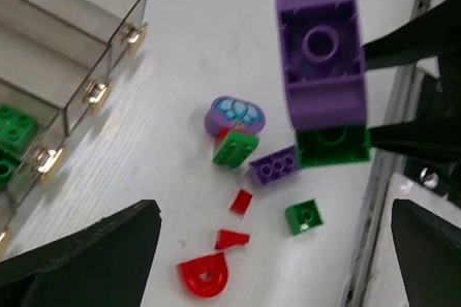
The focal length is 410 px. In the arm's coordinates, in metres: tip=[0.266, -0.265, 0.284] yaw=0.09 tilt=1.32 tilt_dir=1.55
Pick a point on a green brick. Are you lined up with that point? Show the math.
Green brick: at (10, 127)
Where the gripper would land, going straight down: (170, 289)
Gap right in the image ≈ -0.156 m
Gap up in the image ≈ 0.128 m
Image right, in the arm's axes = (cos(yaw), sin(yaw)) = (cos(0.09), sin(0.09)) = (0.996, 0.090)
Image up, in the arm's axes = (-sin(yaw), cos(yaw)) = (-0.090, 0.996)
Move = gap right · image right + gap up · image up = -0.156 · (0.996, 0.090) + 0.128 · (-0.090, 0.996) = (-0.167, 0.113) m
Target = tip + move = (0.266, -0.265) + (-0.167, 0.113) = (0.099, -0.152) m
Distance to move = √((-0.167)² + 0.113²) = 0.202 m
Lined up (within 0.02 m)? 0.202 ≥ 0.02, so no
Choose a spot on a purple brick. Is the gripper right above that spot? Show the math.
Purple brick: at (323, 60)
Where the gripper would land, going straight down: (170, 289)
Gap right in the image ≈ 0.012 m
Gap up in the image ≈ 0.053 m
Image right, in the arm's axes = (cos(yaw), sin(yaw)) = (cos(0.09), sin(0.09)) = (0.996, 0.090)
Image up, in the arm's axes = (-sin(yaw), cos(yaw)) = (-0.090, 0.996)
Move = gap right · image right + gap up · image up = 0.012 · (0.996, 0.090) + 0.053 · (-0.090, 0.996) = (0.007, 0.054) m
Target = tip + move = (0.266, -0.265) + (0.007, 0.054) = (0.273, -0.211) m
Distance to move = √(0.007² + 0.054²) = 0.054 m
Lined up (within 0.02 m)? 0.054 ≥ 0.02, so no
